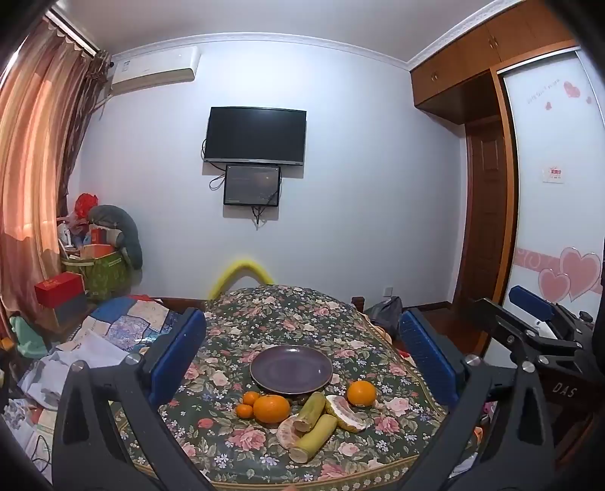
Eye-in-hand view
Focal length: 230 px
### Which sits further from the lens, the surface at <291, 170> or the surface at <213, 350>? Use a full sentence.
Out of the surface at <213, 350> and the surface at <291, 170>, the one further from the camera is the surface at <291, 170>.

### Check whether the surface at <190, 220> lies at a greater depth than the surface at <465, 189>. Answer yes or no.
No

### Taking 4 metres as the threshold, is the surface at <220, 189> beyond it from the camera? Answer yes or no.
No

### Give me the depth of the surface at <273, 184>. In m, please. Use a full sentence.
The image puts the surface at <273, 184> at a depth of 1.60 metres.

